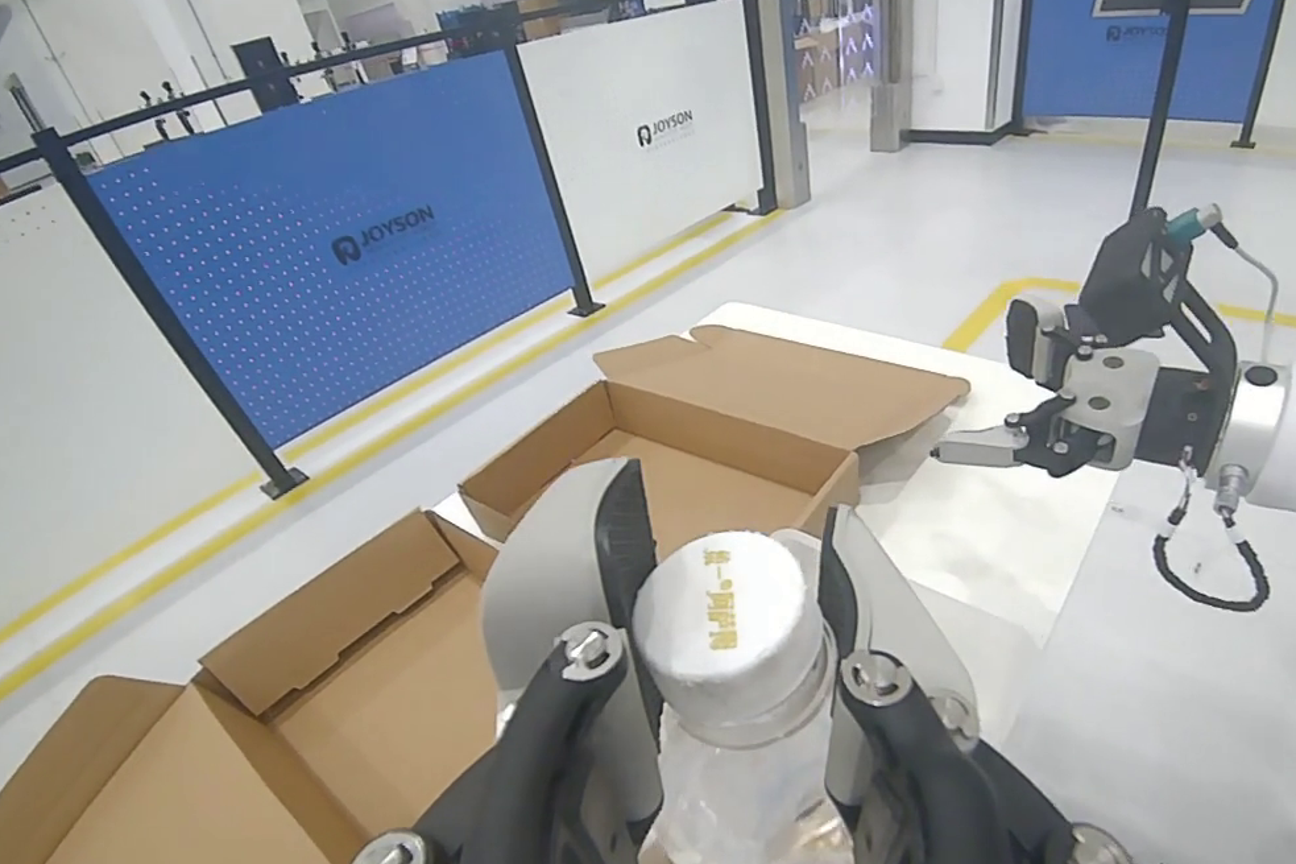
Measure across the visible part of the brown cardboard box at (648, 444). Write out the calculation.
Real span ~ 47.9 cm
Opposite edges: (480, 468), (948, 403)
Span in pixels = sqrt((948 - 480)**2 + (468 - 403)**2) = 472 px
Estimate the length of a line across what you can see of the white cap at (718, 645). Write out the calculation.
Real span ~ 3.1 cm
Opposite edges: (653, 676), (815, 601)
Span in pixels = sqrt((815 - 653)**2 + (676 - 601)**2) = 179 px
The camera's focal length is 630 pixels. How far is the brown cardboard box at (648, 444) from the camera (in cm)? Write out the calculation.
Depth = focal length * real span / span in pixels = 630 * 47.9 / 472 = 63.9 cm
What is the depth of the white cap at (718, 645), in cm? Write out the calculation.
Depth = focal length * real span / span in pixels = 630 * 3.1 / 179 = 10.9 cm
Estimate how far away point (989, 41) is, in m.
3.625
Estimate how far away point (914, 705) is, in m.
0.087
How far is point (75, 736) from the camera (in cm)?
41.8
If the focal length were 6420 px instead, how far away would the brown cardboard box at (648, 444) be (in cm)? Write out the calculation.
Depth = focal length * real span / span in pixels = 6420 * 47.9 / 472 = 651.5 cm
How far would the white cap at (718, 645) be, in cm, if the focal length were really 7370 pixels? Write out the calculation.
Depth = focal length * real span / span in pixels = 7370 * 3.1 / 179 = 127.6 cm
